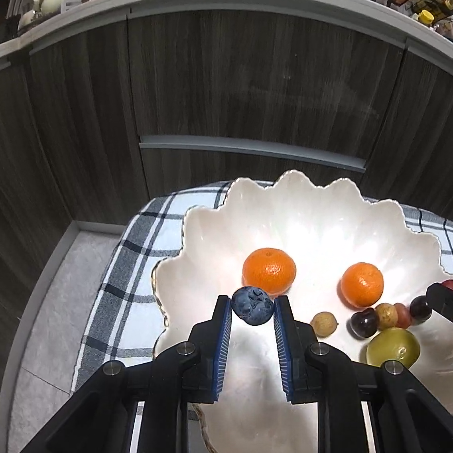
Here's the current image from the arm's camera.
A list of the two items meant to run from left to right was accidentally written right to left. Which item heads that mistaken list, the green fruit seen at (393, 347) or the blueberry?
the green fruit

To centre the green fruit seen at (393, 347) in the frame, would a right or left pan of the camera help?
right

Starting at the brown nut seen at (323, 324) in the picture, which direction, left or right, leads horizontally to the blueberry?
left

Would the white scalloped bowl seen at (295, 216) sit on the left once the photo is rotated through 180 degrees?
yes

